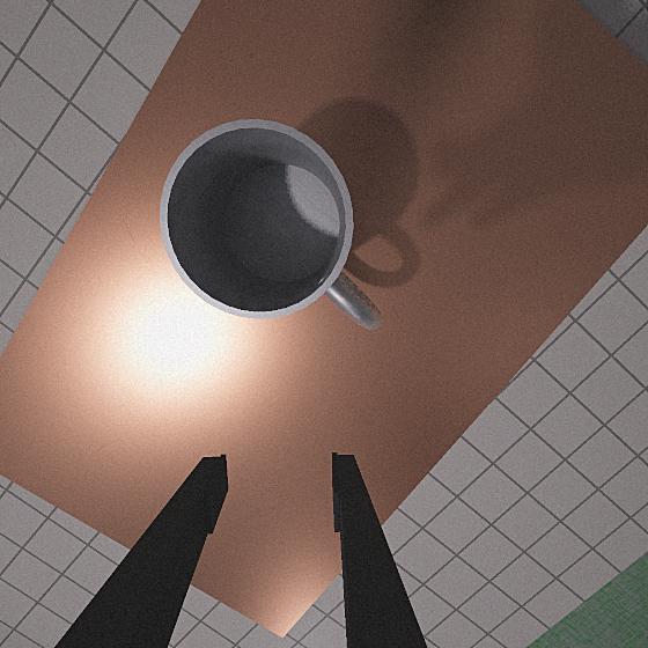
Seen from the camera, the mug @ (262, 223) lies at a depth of 25.5 centimetres.
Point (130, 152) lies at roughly 25.0 centimetres from the camera.
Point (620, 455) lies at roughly 29.5 centimetres from the camera.
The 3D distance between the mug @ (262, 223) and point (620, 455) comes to 29.7 centimetres.
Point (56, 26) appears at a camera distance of 23.6 centimetres.
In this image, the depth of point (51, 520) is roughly 31.3 centimetres.
